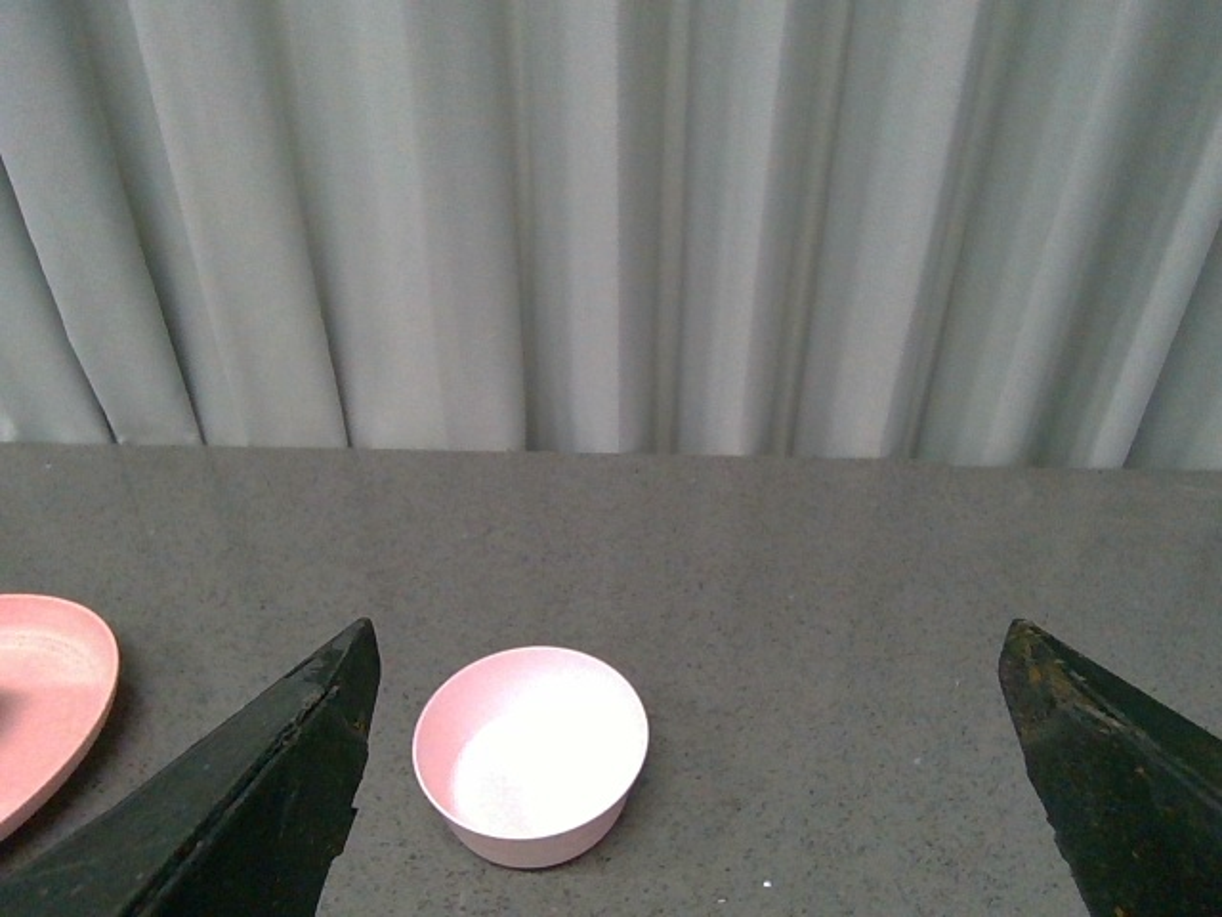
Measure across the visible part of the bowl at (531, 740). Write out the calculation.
True size: about 12.2 cm
Opposite edges: (475, 853), (576, 651)
Size in the image = sqrt((576 - 475)^2 + (853 - 651)^2) = 226 px
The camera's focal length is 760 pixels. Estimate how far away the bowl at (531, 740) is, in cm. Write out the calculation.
Depth = focal length * true size / size in the image = 760 * 12.2 / 226 = 41.0 cm
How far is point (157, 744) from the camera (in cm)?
44.2
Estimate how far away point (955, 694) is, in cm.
47.7
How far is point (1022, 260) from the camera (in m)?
0.659
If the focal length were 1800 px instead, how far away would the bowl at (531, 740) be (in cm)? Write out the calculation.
Depth = focal length * true size / size in the image = 1800 * 12.2 / 226 = 97.2 cm
